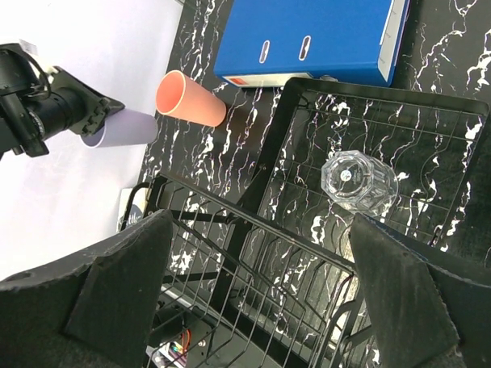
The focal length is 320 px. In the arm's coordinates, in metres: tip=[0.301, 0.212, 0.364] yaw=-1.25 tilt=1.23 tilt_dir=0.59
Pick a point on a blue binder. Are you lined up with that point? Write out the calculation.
Blue binder: at (337, 29)
Spot straight below the gripper: (416, 247)
Gap right in the picture ≈ -0.051 m
Gap up in the picture ≈ 0.311 m
Picture right, in the arm's axes = (cos(yaw), sin(yaw)) = (cos(-1.25), sin(-1.25)) = (0.315, -0.949)
Picture up, in the arm's axes = (-sin(yaw), cos(yaw)) = (0.949, 0.315)
Move = gap right × picture right + gap up × picture up = -0.051 × (0.315, -0.949) + 0.311 × (0.949, 0.315) = (0.279, 0.146) m
Target = tip + move = (0.301, 0.212) + (0.279, 0.146) = (0.580, 0.358) m
Length of the move = √(0.279² + 0.146²) = 0.315 m
Lined up (within 0.02 m)? 0.315 ≥ 0.02, so no
